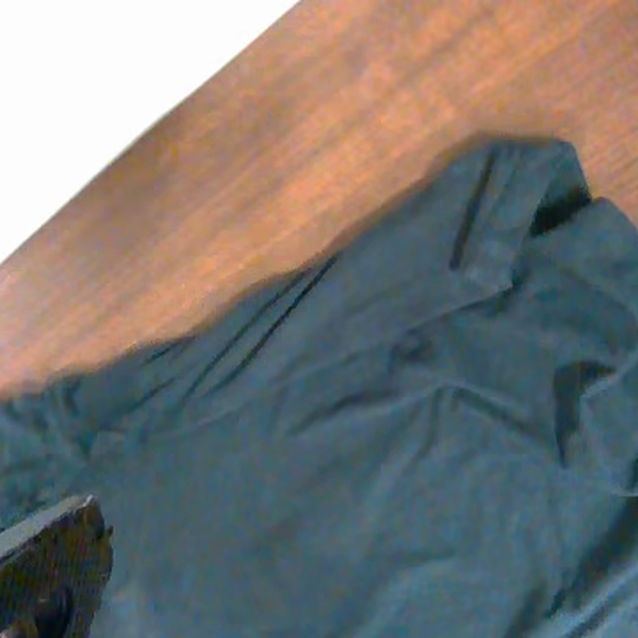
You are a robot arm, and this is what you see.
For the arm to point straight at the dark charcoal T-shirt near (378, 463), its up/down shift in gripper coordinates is 7.4 inches down.
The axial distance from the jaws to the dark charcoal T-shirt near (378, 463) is 9.8 inches.
